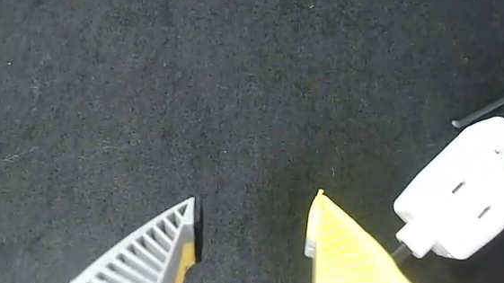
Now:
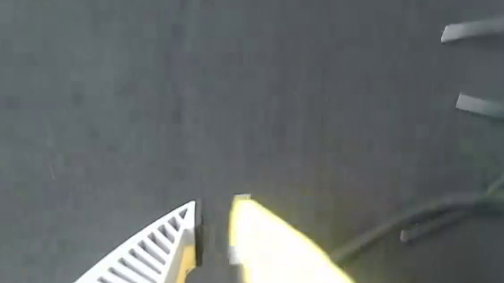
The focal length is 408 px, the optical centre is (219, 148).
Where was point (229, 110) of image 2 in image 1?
out of view
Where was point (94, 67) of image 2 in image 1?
out of view
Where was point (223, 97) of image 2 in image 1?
out of view
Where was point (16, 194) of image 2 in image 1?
out of view
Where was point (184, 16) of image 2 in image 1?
out of view
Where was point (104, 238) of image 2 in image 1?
[101, 163]
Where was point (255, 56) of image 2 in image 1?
out of view
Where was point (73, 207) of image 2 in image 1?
[60, 132]
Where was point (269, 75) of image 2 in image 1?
out of view
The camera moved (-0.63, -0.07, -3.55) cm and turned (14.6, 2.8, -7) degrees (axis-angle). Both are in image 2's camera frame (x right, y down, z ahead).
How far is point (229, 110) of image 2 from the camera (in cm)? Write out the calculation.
In image 1: out of view, so can't triangulate
Depth by eye ≈ 23.7 cm
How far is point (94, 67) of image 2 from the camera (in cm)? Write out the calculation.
In image 1: out of view, so can't triangulate
Depth by eye ≈ 25.3 cm
